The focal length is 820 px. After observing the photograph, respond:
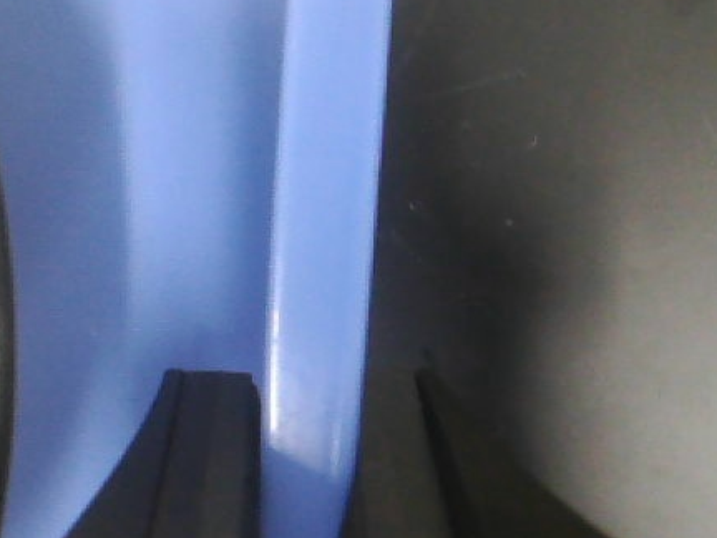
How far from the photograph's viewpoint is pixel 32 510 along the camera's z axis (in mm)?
149

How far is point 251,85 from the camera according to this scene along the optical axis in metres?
0.150

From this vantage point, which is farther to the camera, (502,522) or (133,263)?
(133,263)

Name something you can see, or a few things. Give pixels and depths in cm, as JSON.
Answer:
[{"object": "tray", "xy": [334, 90], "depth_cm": 10.4}]

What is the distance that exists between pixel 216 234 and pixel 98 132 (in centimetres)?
3.0

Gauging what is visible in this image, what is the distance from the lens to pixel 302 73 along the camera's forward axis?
0.104m

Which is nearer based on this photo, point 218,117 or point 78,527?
point 78,527

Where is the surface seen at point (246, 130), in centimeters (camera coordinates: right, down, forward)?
(-2.1, -2.6, 15.2)

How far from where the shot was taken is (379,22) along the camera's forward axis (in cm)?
10.4

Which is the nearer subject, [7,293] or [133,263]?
[7,293]

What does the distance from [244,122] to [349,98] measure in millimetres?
52

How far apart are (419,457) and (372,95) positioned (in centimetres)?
4.5

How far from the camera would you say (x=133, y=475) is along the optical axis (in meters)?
0.085

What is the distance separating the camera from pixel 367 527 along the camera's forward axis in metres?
0.081

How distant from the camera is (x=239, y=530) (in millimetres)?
78

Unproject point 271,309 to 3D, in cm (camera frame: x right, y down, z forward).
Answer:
(-1.1, 0.5, 10.7)

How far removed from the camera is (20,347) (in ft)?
0.485
